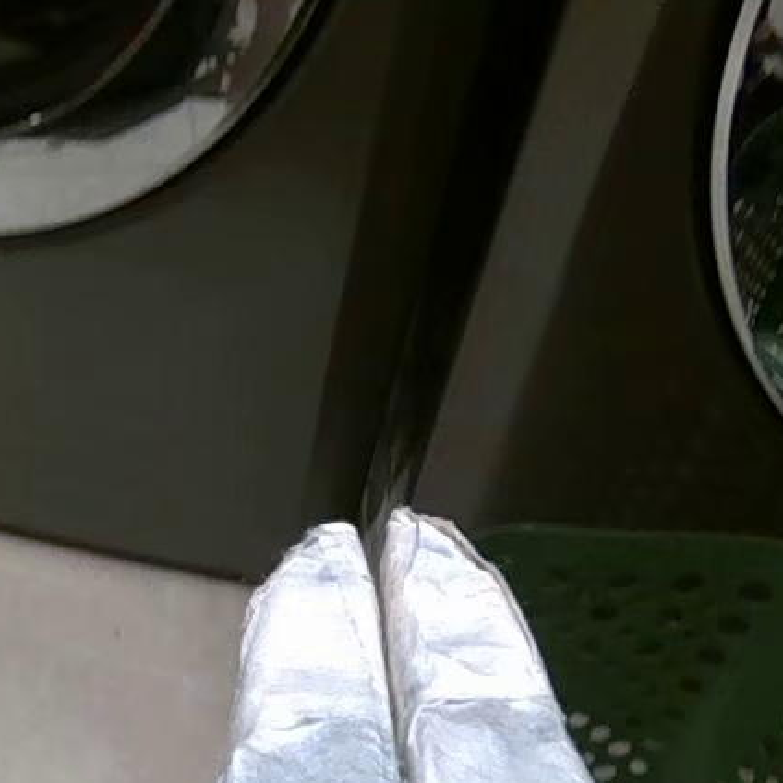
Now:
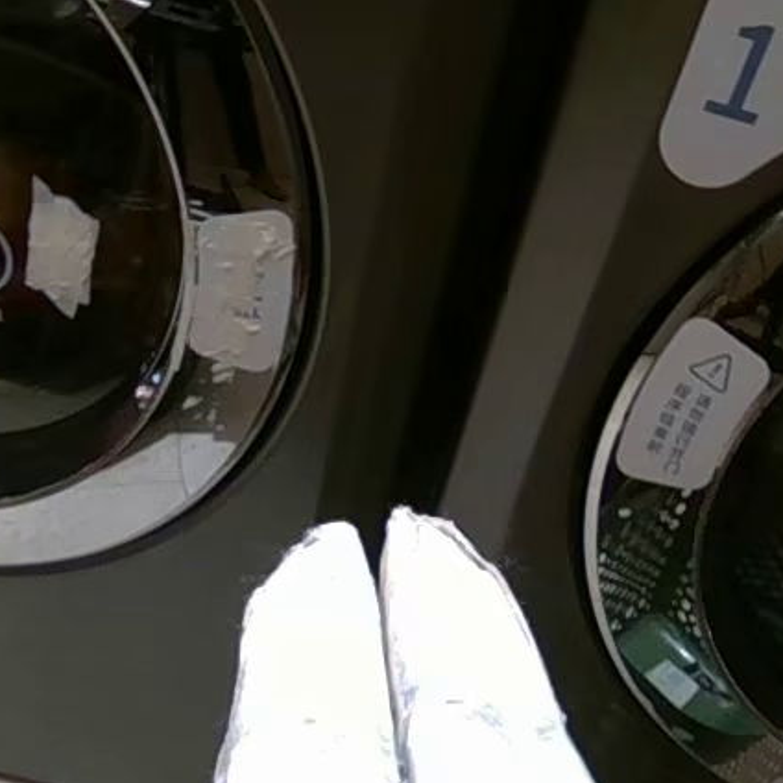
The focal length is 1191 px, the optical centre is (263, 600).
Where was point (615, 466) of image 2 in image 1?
[765, 33]
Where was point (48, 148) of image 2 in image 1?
out of view
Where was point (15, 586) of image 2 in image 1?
[12, 267]
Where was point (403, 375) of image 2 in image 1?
out of view
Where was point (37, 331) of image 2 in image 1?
out of view
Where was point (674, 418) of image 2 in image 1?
out of view
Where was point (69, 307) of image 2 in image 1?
out of view
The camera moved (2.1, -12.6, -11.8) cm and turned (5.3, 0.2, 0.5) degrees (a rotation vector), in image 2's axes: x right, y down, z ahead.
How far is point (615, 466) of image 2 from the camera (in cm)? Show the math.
Same point in image 1: (765, 33)
Lens distortion: too large to triangulate
Depth by eye ≈ 63.3 cm
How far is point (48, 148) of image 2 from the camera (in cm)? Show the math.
Same point in image 1: out of view, so can't triangulate
Depth by eye ≈ 61.8 cm
